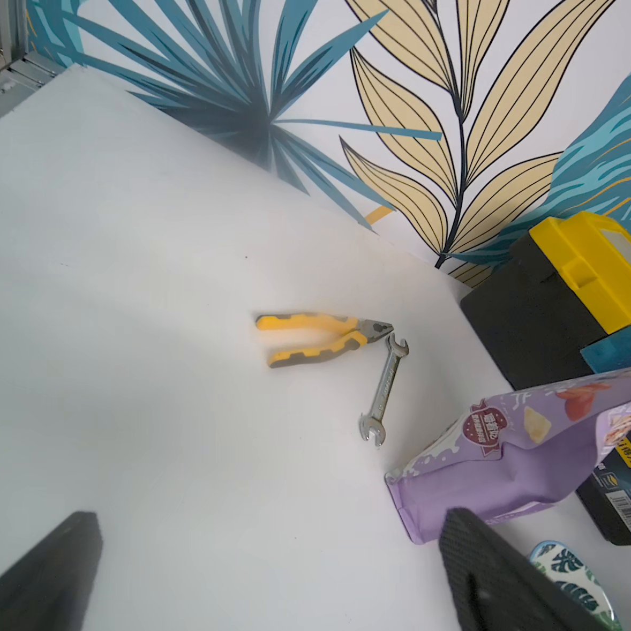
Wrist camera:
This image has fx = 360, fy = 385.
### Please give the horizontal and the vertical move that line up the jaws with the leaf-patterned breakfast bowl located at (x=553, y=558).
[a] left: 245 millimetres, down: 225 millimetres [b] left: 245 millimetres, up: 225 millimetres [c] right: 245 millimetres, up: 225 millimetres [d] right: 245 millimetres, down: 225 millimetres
d

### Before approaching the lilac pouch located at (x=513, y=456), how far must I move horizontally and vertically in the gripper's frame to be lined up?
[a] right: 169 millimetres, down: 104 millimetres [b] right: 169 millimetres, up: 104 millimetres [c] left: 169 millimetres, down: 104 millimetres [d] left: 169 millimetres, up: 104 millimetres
a

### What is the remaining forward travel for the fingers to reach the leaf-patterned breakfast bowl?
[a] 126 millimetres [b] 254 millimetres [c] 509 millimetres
a

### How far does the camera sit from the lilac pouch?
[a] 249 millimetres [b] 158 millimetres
a

